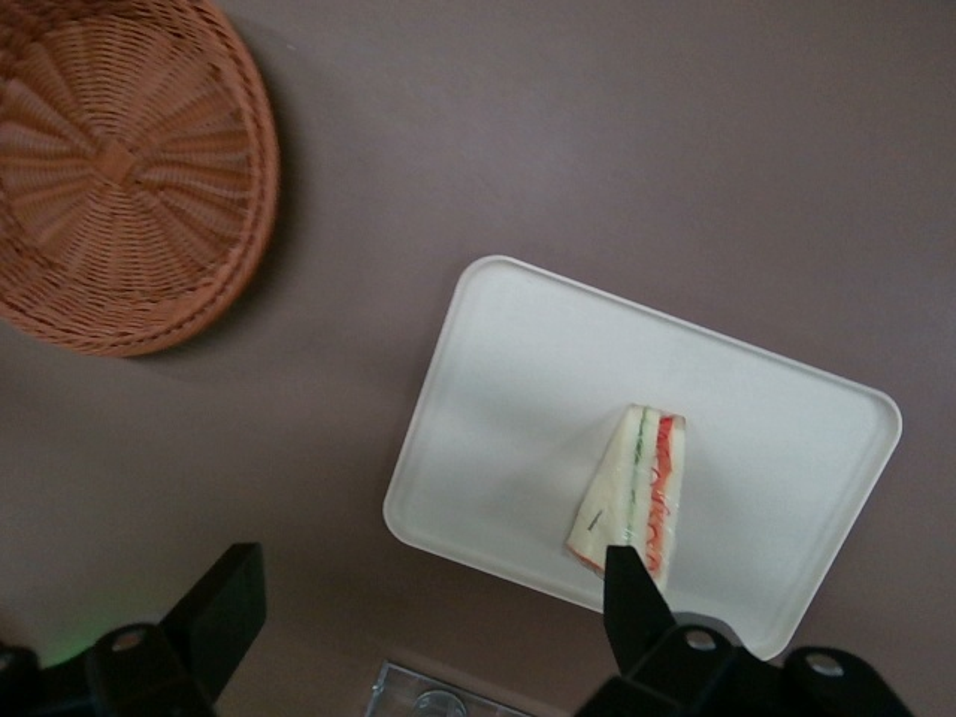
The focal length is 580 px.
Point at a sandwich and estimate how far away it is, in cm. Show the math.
Location: (635, 490)
Edge pixels: (590, 481), (679, 505)
Apparent span = sqrt((679 - 590)^2 + (505 - 481)^2) = 92 px
Physical span ≈ 7.2 cm
Depth = focal length * physical span / apparent span = 580 * 7.2 / 92 = 45.4 cm
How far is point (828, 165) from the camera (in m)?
0.42
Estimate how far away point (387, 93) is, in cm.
44.1
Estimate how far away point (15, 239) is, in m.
0.47
